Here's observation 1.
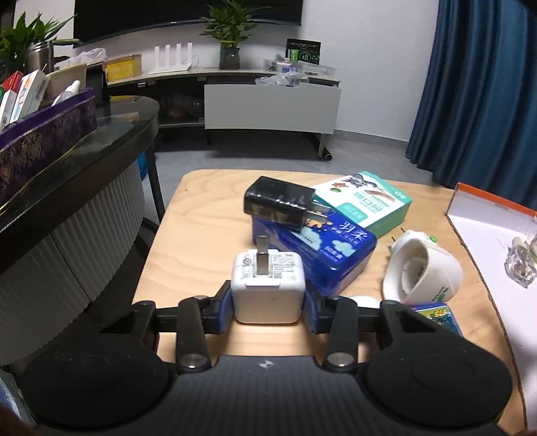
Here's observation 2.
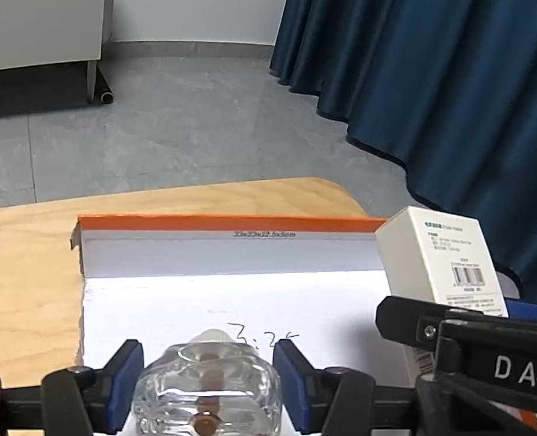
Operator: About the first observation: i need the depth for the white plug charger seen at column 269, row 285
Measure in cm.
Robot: 11.9 centimeters
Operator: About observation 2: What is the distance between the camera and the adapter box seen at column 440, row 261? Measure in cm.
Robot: 17.7 centimeters
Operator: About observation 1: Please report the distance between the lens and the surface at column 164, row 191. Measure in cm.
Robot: 97.5 centimeters
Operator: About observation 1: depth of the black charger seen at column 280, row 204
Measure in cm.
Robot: 17.7 centimeters
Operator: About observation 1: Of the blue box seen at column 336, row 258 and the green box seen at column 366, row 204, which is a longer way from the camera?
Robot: the green box
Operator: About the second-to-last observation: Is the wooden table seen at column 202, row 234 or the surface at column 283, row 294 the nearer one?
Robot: the surface at column 283, row 294
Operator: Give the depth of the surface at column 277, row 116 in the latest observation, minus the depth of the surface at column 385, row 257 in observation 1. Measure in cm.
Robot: 118.9 centimeters
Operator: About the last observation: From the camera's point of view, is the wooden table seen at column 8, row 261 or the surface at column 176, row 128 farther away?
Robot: the surface at column 176, row 128
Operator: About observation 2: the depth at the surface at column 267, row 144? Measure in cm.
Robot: 125.4 centimeters
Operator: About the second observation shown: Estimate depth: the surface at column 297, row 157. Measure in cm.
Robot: 124.0 centimeters
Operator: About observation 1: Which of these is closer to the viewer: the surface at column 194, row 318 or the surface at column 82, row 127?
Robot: the surface at column 194, row 318
